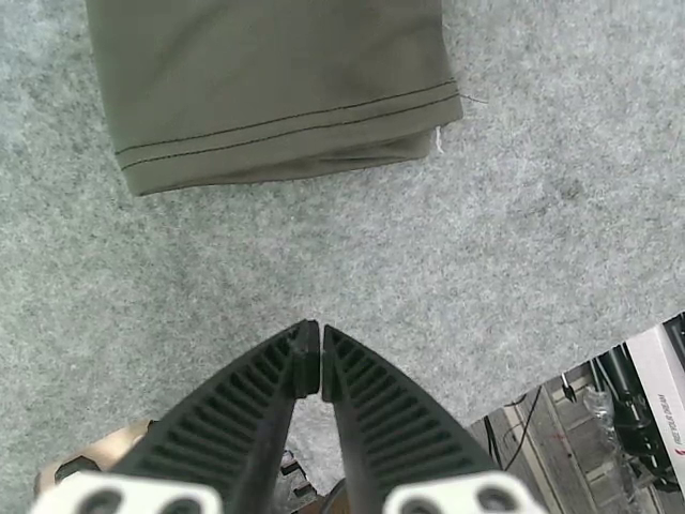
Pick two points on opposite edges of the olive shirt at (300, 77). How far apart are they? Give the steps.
Physical span ≈ 15.6 cm
Edges: (103, 99), (449, 62)
Span in pixels = √((449 - 103)² + (99 - 62)²) = 348 px
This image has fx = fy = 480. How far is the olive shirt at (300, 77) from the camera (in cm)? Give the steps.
Depth = focal length · physical span / span in pixels = 480 · 15.6 / 348 = 21.5 cm
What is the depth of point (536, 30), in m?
0.252
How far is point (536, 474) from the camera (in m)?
1.174
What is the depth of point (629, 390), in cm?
103.1
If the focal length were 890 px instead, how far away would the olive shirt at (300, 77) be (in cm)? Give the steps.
Depth = focal length · physical span / span in pixels = 890 · 15.6 / 348 = 39.9 cm
